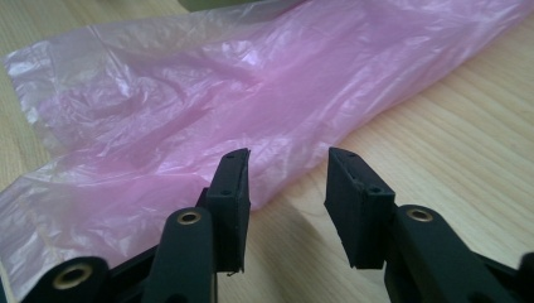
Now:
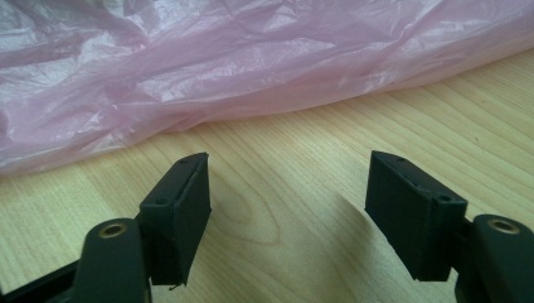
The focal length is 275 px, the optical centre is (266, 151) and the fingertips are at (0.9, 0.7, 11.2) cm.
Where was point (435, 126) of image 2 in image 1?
[471, 130]
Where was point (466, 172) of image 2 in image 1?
[500, 174]
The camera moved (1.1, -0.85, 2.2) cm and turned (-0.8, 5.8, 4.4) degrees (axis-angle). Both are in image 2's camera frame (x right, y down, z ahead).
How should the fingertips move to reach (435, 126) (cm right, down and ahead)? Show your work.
Same point in image 1: (471, 130)
Lens distortion: small
Without the rotation = (471, 130) rotated by (0.8, -5.8, -4.4) degrees = (429, 114)
Shift in y = 114 - 126 = -12 px
Pixels from centre = 114 - 151 = -37 px
Depth = (focal length * move down - pixels from centre * move ahead) / shift = (275 * (-0.85) - (-37) * 2.2) / (-12) = (-233.75 - (-81.4)) / (-12) = -152.35 / (-12) = 12.7 cm
Right of the camera = (x - centre x) * depth / focal length = (435 - 266) * 12.7 / 275 = 7.8 cm
Down from the camera = (y - centre y) * depth / focal length = (126 - 151) * 12.7 / 275 = -1.2 cm
Offset = (right, down, depth) - fingertips = (7.8, -1.2, 12.7) - (0.9, 0.7, 11.2) = (6.9, -1.9, 1.5) cm
Would the fingertips close on that exact spot? no
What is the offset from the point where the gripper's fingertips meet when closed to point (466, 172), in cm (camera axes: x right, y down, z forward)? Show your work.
Same point in image 1: (500, 174)
Lens distortion: small
Without the rotation = (500, 174) rotated by (0.8, -5.8, -4.4) degrees = (456, 153)
Shift in y = 153 - 172 = -19 px
Pixels from centre = 153 - 151 = 2 px
Depth = (focal length * move down - pixels from centre * move ahead) / shift = (275 * (-0.85) - 2 * 2.2) / (-19) = (-233.75 - 4.4) / (-19) = -238.15 / (-19) = 12.5 cm
Right of the camera = (x - centre x) * depth / focal length = (466 - 266) * 12.5 / 275 = 9.1 cm
Down from the camera = (y - centre y) * depth / focal length = (172 - 151) * 12.5 / 275 = 1.0 cm
Offset = (right, down, depth) - fingertips = (9.1, 1.0, 12.5) - (0.9, 0.7, 11.2) = (8.2, 0.3, 1.3) cm
Would the fingertips close on that exact spot? no
